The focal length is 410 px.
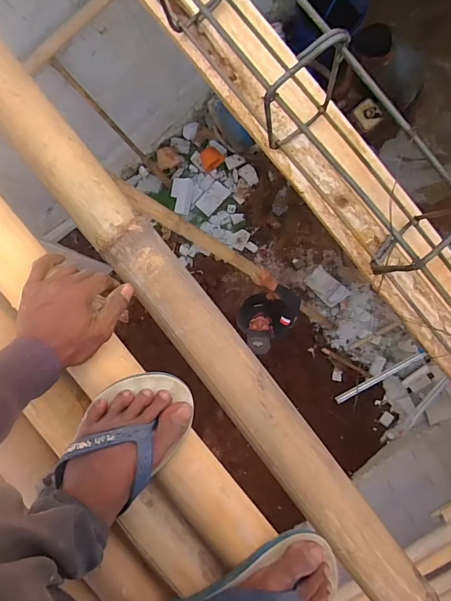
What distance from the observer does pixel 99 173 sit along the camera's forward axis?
1.953 ft

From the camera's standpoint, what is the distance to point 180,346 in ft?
1.940

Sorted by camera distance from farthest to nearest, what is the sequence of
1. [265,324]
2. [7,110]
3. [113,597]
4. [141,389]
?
[265,324] > [7,110] > [113,597] > [141,389]

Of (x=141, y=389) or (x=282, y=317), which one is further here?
(x=282, y=317)

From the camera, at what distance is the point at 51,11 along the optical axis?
2.066 m

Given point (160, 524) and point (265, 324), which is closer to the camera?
point (160, 524)

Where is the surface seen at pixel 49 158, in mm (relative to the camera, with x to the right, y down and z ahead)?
(-246, -199, 573)

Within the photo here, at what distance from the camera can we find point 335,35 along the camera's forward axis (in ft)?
1.231

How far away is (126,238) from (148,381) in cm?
23.2

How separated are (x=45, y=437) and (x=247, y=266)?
6.806ft

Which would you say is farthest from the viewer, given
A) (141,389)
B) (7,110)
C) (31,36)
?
(31,36)

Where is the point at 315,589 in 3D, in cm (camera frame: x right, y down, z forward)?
(9.6, 30.5, 43.3)

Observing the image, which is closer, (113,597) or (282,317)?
(113,597)

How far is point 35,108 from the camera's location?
57.2 cm

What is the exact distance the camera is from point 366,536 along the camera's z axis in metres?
0.588

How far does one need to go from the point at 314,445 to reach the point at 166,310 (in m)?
0.297

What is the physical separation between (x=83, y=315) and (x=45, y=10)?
90.82 inches

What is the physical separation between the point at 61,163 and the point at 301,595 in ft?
1.991

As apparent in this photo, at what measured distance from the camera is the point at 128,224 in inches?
22.95

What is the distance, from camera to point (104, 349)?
468mm

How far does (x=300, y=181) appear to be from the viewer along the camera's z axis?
1.914 ft

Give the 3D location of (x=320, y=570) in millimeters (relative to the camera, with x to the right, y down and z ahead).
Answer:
(101, 289, 438)

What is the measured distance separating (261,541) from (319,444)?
0.185 m
